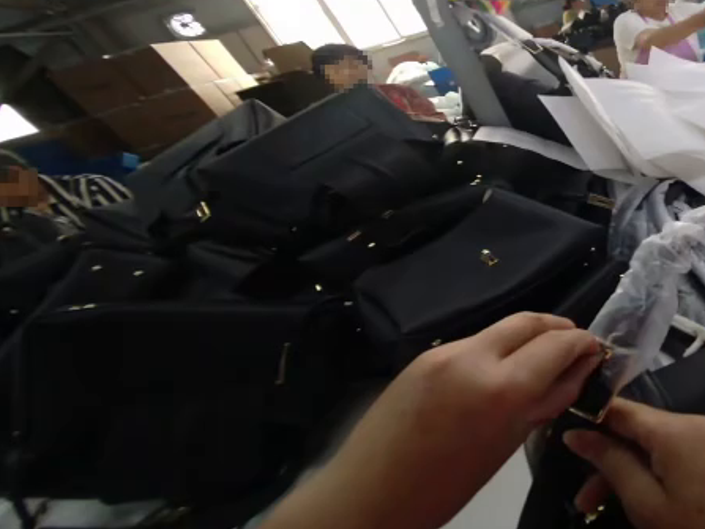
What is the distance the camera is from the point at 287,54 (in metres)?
7.278

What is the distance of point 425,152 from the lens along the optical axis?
28.15 inches

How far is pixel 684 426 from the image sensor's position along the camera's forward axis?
8.80 inches

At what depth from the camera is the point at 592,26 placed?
11.857ft

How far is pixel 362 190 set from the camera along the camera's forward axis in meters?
0.697

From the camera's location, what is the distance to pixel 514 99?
0.841 metres

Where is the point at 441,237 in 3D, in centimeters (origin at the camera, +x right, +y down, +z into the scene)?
(10.1, -3.8, 63.9)

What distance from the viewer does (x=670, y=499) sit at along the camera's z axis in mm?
216

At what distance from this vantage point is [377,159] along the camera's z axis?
0.705 metres

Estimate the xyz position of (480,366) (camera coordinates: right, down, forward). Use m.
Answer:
(0.051, 0.056, 0.217)

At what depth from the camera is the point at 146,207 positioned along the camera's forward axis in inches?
41.04
